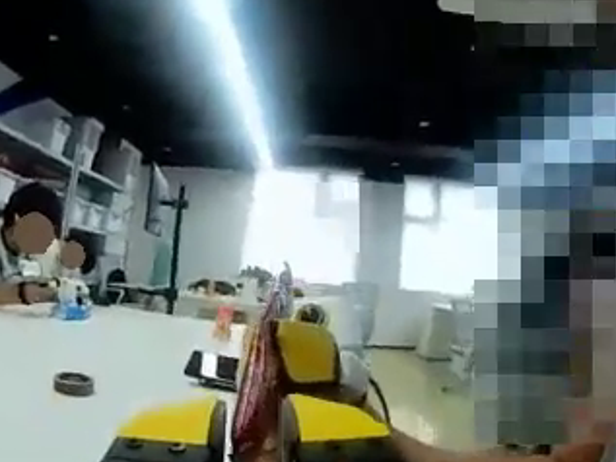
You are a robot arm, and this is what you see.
distance from the spot at [109, 119] to the spot at [232, 41] (feet)	8
the spot at [109, 119] observed depth (feet)	14
farther object (the spot at [364, 191] | the spot at [300, 101])	spot at [364, 191]
proximity winner the spot at [96, 330] vs the spot at [96, 41]	spot at [96, 330]
the spot at [210, 270] depth estimate (feet)	16
estimated depth of the spot at [232, 41] (feet)	9
est. distance the spot at [210, 270] to the spot at [96, 41] (feet)	10
